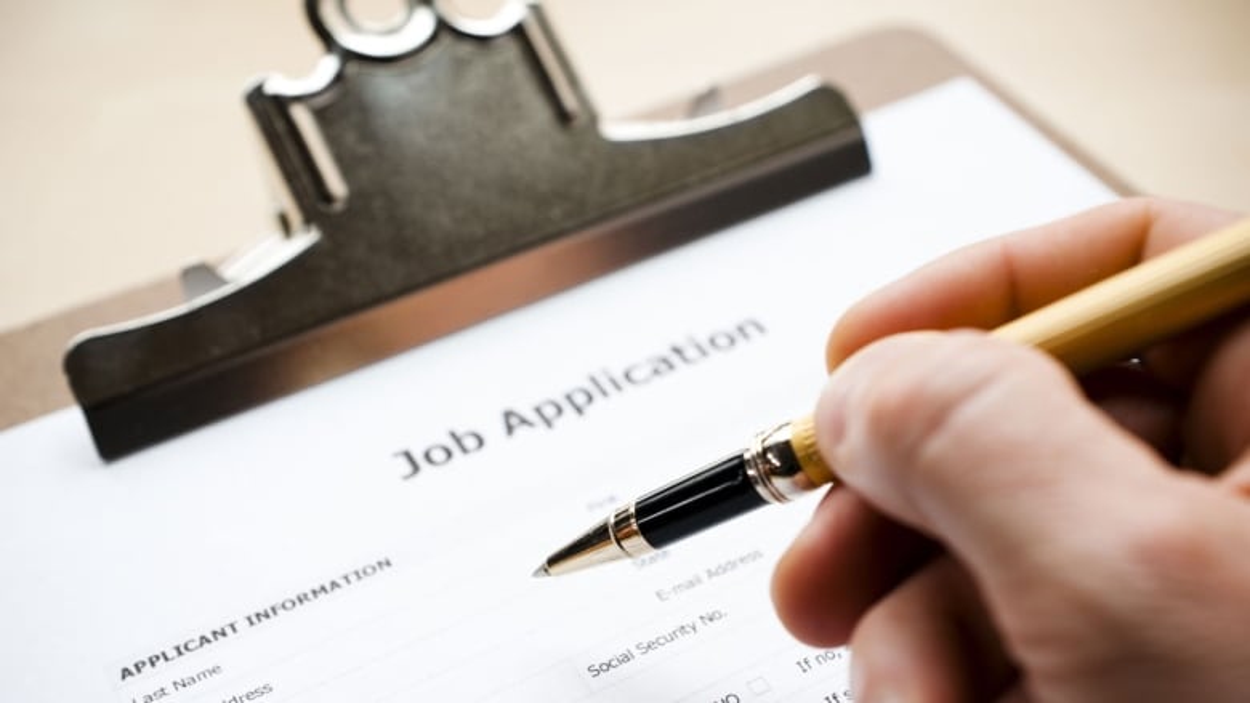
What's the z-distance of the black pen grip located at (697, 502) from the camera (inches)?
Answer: ~13.3 inches.
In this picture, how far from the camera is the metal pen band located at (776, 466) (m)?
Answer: ~0.328 meters.
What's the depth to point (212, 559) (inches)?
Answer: ~15.1 inches.
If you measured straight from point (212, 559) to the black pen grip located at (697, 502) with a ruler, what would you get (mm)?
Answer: ~97 millimeters.
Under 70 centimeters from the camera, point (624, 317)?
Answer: Yep.
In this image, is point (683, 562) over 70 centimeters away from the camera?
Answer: Nope.
